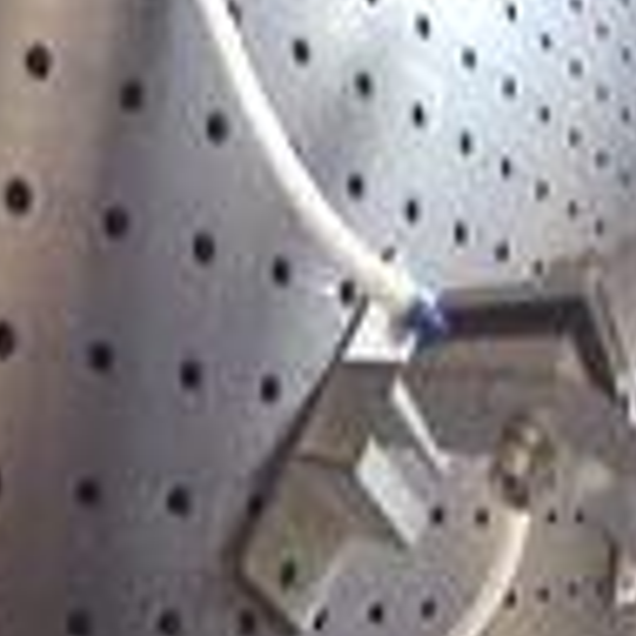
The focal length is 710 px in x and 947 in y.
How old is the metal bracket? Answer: I can't tell its age from a photo.
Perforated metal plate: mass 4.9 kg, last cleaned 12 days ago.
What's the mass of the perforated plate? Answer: 4.9 kg
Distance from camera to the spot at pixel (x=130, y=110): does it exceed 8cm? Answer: Yep.
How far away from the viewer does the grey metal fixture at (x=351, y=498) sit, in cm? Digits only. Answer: 18.4
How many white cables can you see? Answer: Two white cable sections are visible, one at the top and one near the bottom.
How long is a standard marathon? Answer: A marathon is about 42.2 km long.
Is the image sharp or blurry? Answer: It's blurry and low-res, with soft edges throughout.
